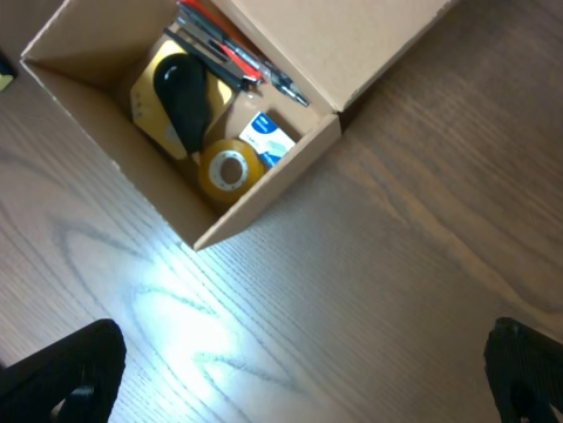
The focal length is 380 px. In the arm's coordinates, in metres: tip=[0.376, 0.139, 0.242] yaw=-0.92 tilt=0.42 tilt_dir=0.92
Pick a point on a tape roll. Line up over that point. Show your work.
Tape roll: at (230, 172)
Spot straight below the gripper: (333, 242)
Offset right in the picture ≈ -0.091 m
Offset up in the picture ≈ 0.063 m
Picture right, in the arm's axes = (cos(yaw), sin(yaw)) = (cos(-0.92), sin(-0.92)) = (0.606, -0.796)
Picture up, in the arm's axes = (-sin(yaw), cos(yaw)) = (0.796, 0.606)
Move = offset right × picture right + offset up × picture up = -0.091 × (0.606, -0.796) + 0.063 × (0.796, 0.606) = (-0.005, 0.111) m
Goal = tip + move = (0.376, 0.139) + (-0.005, 0.111) = (0.371, 0.250) m
Length of the move = √((-0.005)² + 0.111²) = 0.111 m
Lined up to begin with (within 0.02 m)? 0.111 ≥ 0.02, so no
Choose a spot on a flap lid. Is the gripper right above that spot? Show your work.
Flap lid: at (340, 39)
Spot straight below the gripper: (333, 242)
Offset right in the picture ≈ 0.007 m
Offset up in the picture ≈ 0.137 m
Picture right, in the arm's axes = (cos(yaw), sin(yaw)) = (cos(-0.92), sin(-0.92)) = (0.606, -0.796)
Picture up, in the arm's axes = (-sin(yaw), cos(yaw)) = (0.796, 0.606)
Move = offset right × picture right + offset up × picture up = 0.007 × (0.606, -0.796) + 0.137 × (0.796, 0.606) = (0.113, 0.077) m
Goal = tip + move = (0.376, 0.139) + (0.113, 0.077) = (0.489, 0.216) m
Length of the move = √(0.113² + 0.077²) = 0.137 m
Lined up (within 0.02 m)? 0.137 ≥ 0.02, so no
